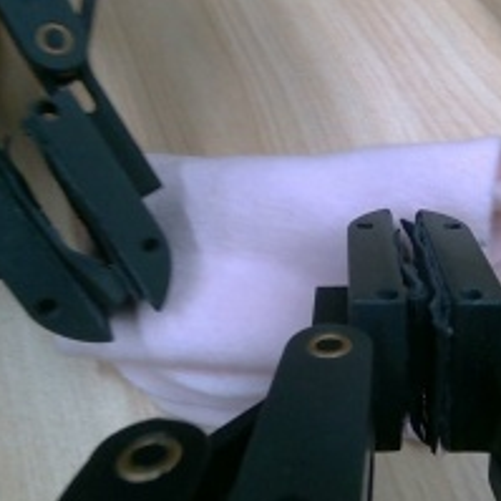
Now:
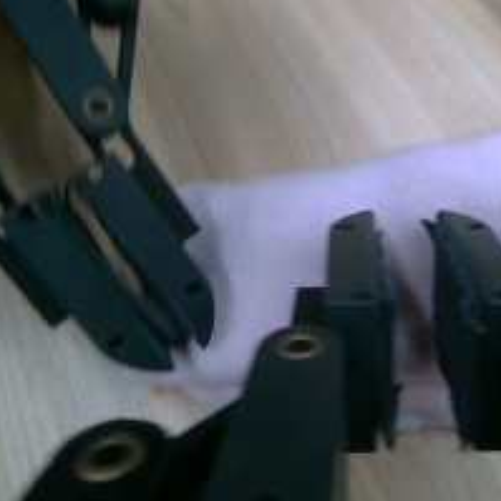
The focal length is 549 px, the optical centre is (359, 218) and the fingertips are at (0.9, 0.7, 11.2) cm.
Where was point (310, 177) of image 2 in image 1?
[284, 163]
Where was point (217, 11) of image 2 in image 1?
out of view
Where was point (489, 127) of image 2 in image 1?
[468, 121]
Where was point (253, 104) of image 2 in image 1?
[222, 82]
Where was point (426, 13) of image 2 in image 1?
out of view
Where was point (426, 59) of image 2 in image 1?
[406, 44]
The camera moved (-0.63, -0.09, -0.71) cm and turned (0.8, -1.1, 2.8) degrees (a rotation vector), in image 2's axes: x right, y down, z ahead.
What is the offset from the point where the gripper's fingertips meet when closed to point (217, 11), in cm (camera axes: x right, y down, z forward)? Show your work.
Same point in image 1: out of view, so can't triangulate
Estimated depth ≈ 18.3 cm
Right of the camera = (x - centre x) · depth / focal length = (217 - 359) · 18.3 / 549 = -4.7 cm
Down from the camera = (y - centre y) · depth / focal length = (11 - 218) · 18.3 / 549 = -6.9 cm
Offset = (right, down, depth) - fingertips = (-4.7, -6.9, 18.3) - (0.9, 0.7, 11.2) = (-5.6, -7.6, 7.1) cm
Between the fingers? no
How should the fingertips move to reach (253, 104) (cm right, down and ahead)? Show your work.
Same point in image 1: (222, 82)
Lens distortion: small
Without the rotation = (222, 82) rotated by (-0.8, 1.1, -2.8) degrees = (227, 97)
Disparity in x = 227 - 253 = -26 px
Pixels from centre = 227 - 359 = -132 px
Depth = (focal length · move right - pixels from centre · move ahead) / disparity = (549 · (-0.63) - (-132) · (-0.71)) / (-26) = (-345.87 - 93.72) / (-26) = -439.59 / (-26) = 16.9 cm
Right of the camera = (x - centre x) · depth / focal length = (253 - 359) · 16.9 / 549 = -3.3 cm
Down from the camera = (y - centre y) · depth / focal length = (104 - 218) · 16.9 / 549 = -3.5 cm
Offset = (right, down, depth) - fingertips = (-3.3, -3.5, 16.9) - (0.9, 0.7, 11.2) = (-4.2, -4.2, 5.7) cm
Between the fingers? no
